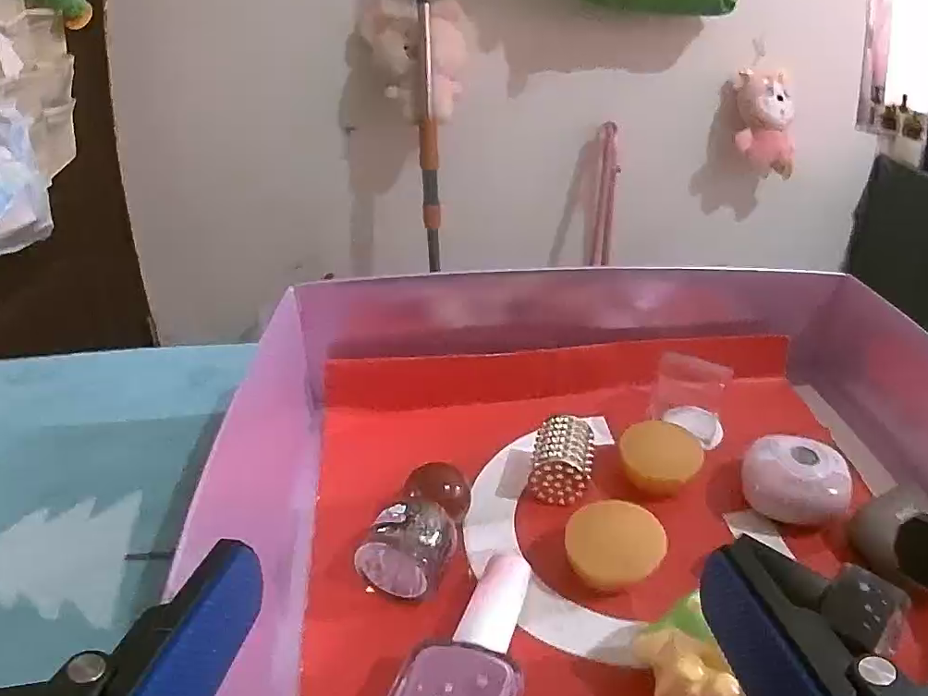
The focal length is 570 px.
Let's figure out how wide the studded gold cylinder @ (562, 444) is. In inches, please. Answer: about 0.9 inches
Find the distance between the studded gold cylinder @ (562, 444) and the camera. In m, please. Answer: about 0.227 meters
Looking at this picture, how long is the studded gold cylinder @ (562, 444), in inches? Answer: about 1.5 inches
